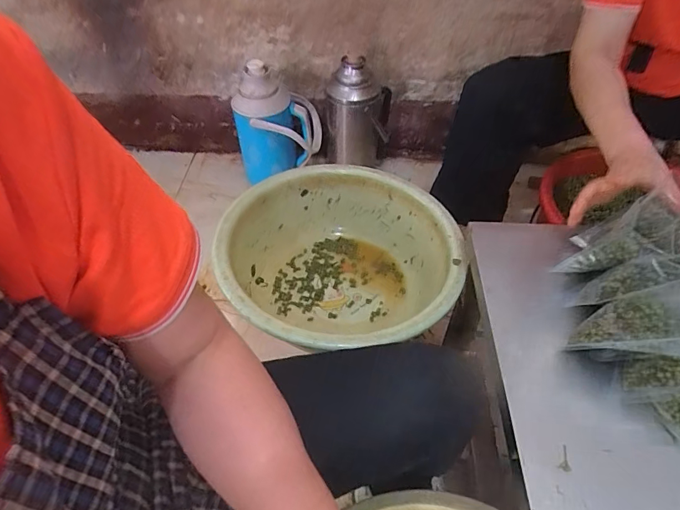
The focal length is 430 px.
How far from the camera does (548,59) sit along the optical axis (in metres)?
0.912

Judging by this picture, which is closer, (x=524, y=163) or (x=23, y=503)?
(x=23, y=503)

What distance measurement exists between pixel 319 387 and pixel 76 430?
233 mm

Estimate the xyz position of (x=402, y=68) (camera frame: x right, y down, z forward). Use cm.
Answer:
(22.1, -66.2, 151.7)

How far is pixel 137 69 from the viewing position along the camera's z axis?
54.20 inches

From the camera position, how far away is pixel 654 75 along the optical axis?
879 millimetres

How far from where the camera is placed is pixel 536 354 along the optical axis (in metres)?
0.507

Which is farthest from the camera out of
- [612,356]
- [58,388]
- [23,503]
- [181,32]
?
[181,32]

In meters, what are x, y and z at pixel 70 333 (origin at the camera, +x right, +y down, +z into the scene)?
(-0.156, 0.045, 0.247)

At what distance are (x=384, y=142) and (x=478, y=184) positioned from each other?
0.379 m

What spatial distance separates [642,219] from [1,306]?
609 mm

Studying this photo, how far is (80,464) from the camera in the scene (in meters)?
0.255

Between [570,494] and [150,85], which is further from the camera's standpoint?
[150,85]

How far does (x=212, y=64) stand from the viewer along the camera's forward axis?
4.355 ft

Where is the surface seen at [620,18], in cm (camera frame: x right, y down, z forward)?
(50.5, -42.6, 77.0)

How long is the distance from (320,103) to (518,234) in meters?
0.872

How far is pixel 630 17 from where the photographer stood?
2.548ft

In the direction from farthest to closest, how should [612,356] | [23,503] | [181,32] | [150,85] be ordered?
1. [150,85]
2. [181,32]
3. [612,356]
4. [23,503]

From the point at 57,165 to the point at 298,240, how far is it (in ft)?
2.138

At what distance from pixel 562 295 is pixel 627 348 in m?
0.122

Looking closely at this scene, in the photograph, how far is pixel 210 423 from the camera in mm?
356

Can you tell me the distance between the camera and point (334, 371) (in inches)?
17.67

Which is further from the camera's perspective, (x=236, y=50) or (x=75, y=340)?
(x=236, y=50)
